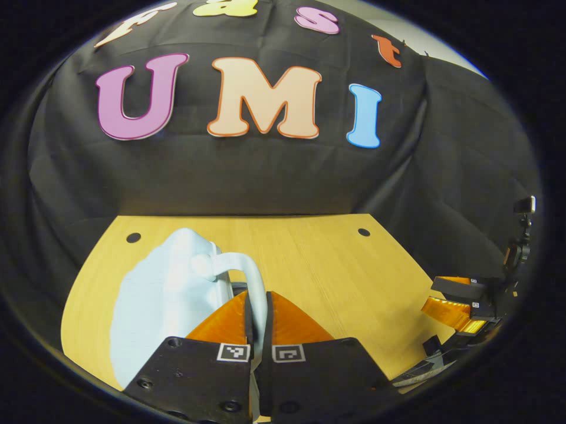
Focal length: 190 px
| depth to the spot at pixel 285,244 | 0.584 metres |
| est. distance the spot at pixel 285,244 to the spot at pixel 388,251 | 0.400 metres |
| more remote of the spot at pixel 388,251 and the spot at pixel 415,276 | the spot at pixel 388,251 |
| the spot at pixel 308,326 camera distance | 0.085 metres |
